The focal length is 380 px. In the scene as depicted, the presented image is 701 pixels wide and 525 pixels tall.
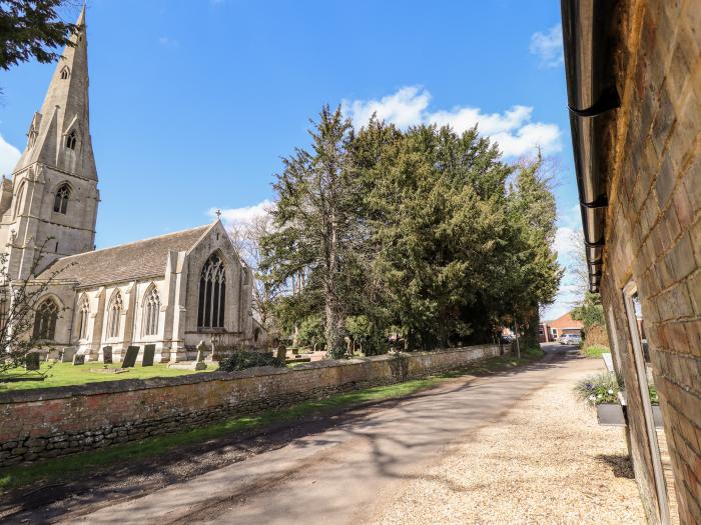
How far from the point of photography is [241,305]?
31.8 m

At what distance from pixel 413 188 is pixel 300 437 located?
1508cm

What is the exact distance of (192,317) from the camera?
28281 millimetres

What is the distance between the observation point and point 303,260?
18.5m

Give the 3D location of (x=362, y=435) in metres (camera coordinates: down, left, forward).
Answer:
(3.82, -0.25, 8.42)

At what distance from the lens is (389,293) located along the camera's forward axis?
17781mm

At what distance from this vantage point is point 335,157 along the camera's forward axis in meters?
18.2

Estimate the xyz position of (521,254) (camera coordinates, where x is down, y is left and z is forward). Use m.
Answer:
(-0.52, -11.03, 24.69)

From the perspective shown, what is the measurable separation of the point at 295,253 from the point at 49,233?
121 ft

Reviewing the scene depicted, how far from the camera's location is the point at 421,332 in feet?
78.4

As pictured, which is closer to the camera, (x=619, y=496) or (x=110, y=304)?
(x=619, y=496)

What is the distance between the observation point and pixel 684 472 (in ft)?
5.91

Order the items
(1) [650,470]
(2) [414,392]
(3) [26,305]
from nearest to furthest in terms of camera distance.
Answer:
1. (1) [650,470]
2. (3) [26,305]
3. (2) [414,392]

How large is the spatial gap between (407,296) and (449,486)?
12.9 metres

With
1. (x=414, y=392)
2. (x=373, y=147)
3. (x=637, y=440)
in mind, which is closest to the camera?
(x=637, y=440)

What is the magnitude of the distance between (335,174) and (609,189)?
16.1m

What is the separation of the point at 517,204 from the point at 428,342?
13626 mm

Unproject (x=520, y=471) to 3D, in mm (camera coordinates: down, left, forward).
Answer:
(3255, -2640, 5941)

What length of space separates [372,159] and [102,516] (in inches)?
867

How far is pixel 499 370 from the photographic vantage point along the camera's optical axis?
21344mm

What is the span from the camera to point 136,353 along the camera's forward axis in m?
21.8

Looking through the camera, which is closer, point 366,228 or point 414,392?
point 414,392

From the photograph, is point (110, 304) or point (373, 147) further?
point (110, 304)
